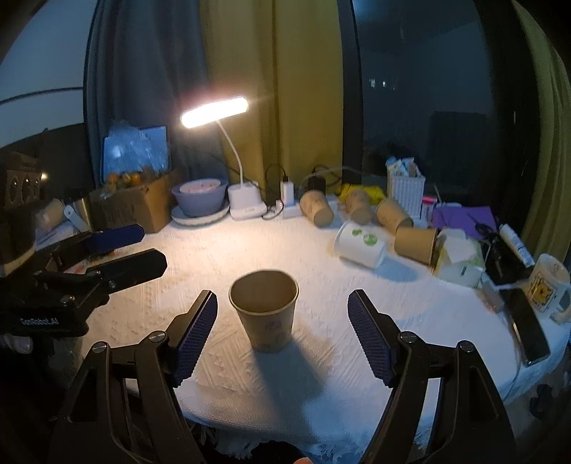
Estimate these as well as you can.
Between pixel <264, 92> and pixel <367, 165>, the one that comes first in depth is pixel <264, 92>.
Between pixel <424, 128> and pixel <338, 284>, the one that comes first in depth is pixel <338, 284>.
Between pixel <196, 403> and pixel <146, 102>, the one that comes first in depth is pixel <196, 403>.
